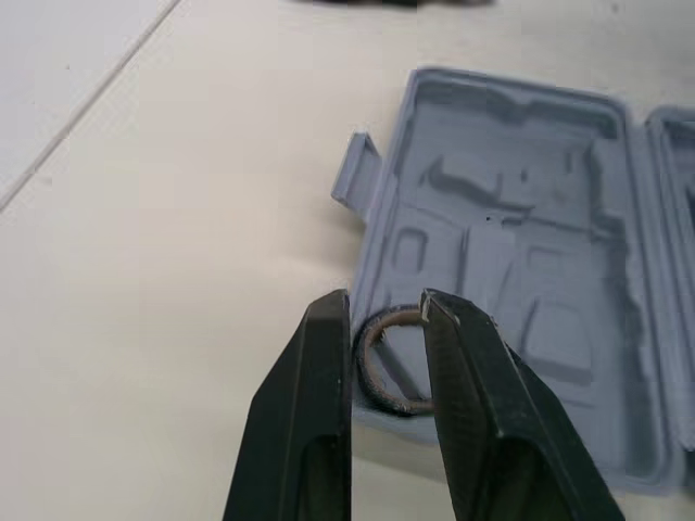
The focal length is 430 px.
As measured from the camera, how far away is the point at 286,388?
2.58 inches

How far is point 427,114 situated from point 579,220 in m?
0.10

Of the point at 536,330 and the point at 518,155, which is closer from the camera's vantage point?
the point at 536,330

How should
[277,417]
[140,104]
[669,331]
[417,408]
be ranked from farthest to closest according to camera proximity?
[140,104]
[669,331]
[417,408]
[277,417]

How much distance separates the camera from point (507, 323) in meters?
0.17

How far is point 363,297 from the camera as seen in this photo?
168 millimetres

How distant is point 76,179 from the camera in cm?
22.1

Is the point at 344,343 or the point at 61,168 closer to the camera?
the point at 344,343

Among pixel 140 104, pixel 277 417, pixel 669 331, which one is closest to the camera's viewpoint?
pixel 277 417

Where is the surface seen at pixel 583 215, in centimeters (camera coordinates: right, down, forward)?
(11.0, -2.1, 19.8)

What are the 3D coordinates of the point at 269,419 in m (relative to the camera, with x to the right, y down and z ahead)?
(-0.011, 0.023, 0.062)

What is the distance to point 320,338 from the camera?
0.238ft

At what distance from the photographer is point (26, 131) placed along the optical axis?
0.24 m

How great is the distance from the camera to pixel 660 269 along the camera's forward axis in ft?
0.58

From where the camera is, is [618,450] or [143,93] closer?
[618,450]

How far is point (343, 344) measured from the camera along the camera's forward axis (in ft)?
0.23

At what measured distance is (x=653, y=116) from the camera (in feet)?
0.71

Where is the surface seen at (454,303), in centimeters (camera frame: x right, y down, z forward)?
(2.1, 0.9, 8.4)

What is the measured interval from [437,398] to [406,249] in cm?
10.5

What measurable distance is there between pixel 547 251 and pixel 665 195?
0.06 m

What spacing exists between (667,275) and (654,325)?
24 mm

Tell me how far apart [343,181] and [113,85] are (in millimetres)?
185

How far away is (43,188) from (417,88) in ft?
0.67
